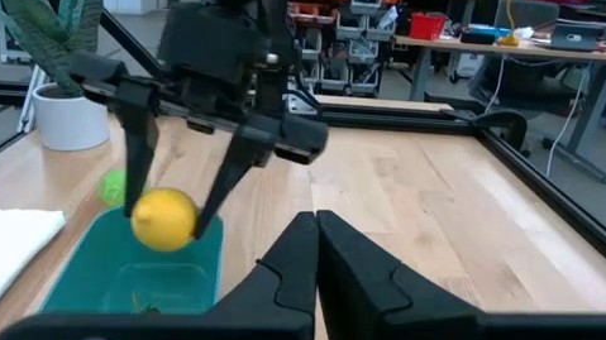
Is the separation between the spot at 569,56 and the camera under 1 metre? Reply YES or NO. NO.
Determine whether the spot at 38,223 or the spot at 462,44 is closer to the camera. spot at 38,223
I'd like the distance from the camera to the spot at 602,282. Answer in m. 0.416
Okay, the spot at 195,115 versus the spot at 3,171: which one's closer to the camera? spot at 195,115
The spot at 569,56 and the spot at 358,49: distance (m)? 1.158
how far between the spot at 3,171 and the spot at 195,115
Answer in m. 0.361
Give me the range from the camera to the spot at 358,49. Answer in m. 2.305
